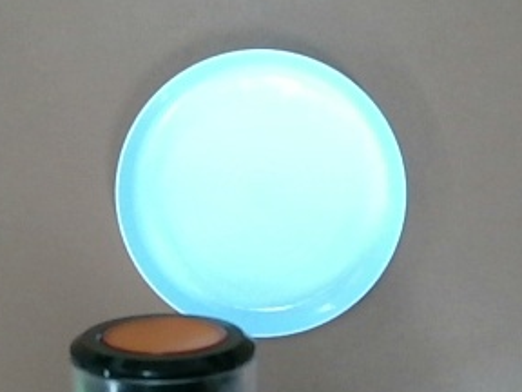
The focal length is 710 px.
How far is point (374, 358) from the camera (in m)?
0.480
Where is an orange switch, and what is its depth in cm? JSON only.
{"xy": [165, 382], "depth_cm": 12.4}
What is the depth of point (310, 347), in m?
0.483
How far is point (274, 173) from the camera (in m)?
0.461
